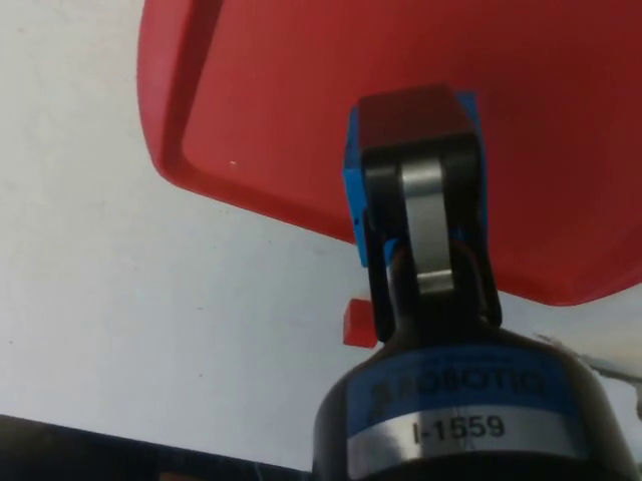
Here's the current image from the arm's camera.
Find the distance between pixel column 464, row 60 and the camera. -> Roughly 14.2 in.
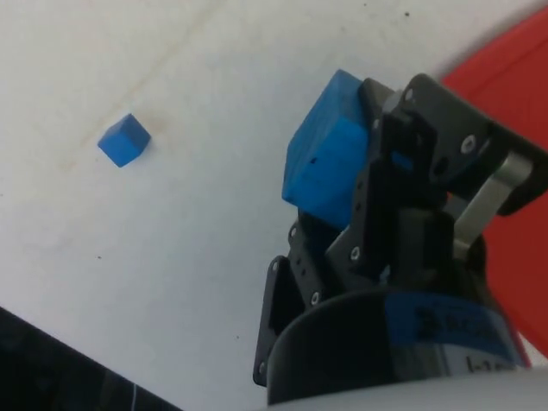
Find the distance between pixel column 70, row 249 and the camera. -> Roughly 22.4 in.
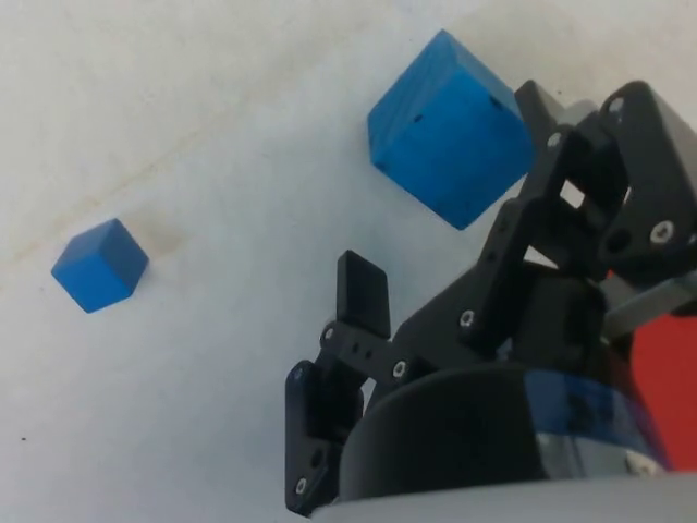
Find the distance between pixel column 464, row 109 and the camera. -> Roughly 9.4 in.
